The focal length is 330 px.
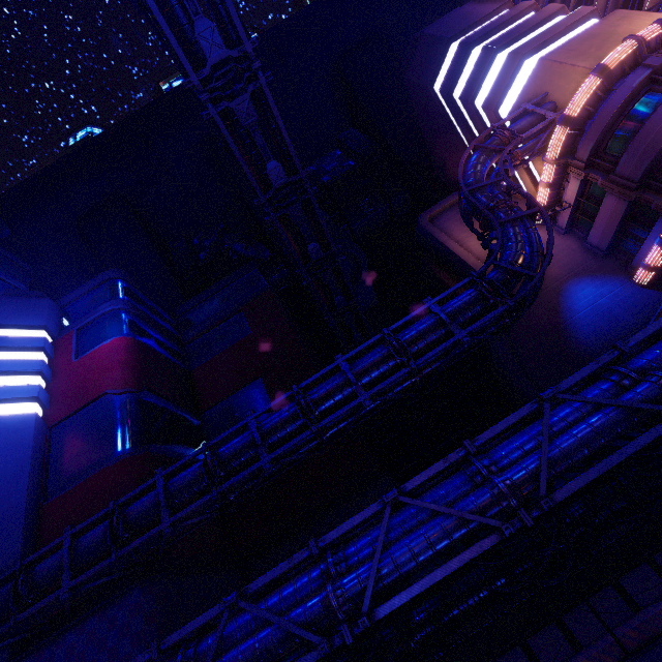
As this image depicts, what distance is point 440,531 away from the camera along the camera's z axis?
323 inches

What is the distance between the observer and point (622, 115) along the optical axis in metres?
17.5

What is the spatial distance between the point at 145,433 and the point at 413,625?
1878 cm

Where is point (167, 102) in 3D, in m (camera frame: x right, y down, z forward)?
(-26.44, -36.78, 53.38)

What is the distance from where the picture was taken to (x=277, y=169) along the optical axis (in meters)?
14.9

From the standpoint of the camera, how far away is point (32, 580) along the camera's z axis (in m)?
15.0

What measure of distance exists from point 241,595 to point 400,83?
68.0 meters

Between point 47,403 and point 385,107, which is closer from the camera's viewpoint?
point 47,403

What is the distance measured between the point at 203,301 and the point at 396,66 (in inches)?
1998

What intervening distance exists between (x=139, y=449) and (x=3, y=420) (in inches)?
375

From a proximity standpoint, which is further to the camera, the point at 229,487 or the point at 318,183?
the point at 318,183

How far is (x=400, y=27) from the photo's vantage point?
5544 cm

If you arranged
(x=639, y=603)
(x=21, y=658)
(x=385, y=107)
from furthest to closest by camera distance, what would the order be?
(x=385, y=107) → (x=21, y=658) → (x=639, y=603)

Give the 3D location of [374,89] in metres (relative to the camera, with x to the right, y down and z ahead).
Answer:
(7.26, -39.90, 54.69)

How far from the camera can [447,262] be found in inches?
1032

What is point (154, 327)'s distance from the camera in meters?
31.0

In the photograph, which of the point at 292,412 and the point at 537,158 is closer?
the point at 292,412

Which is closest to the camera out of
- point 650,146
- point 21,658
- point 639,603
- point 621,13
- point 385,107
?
point 639,603

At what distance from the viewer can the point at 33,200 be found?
51.3 meters

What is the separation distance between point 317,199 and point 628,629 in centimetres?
5831

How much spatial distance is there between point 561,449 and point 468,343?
7292mm

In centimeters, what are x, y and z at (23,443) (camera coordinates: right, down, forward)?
(-1944, 709, 2091)

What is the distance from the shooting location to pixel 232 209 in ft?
202
